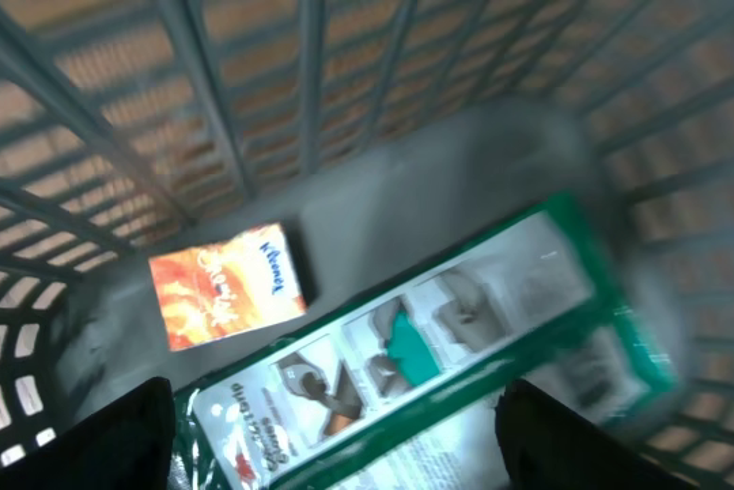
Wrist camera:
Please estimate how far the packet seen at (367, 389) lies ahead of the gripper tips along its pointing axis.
12.2 cm from the fingertips.

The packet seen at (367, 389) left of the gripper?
no

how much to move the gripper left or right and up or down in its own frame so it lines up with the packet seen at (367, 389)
The gripper should go 2.0 cm right and 11.5 cm down.

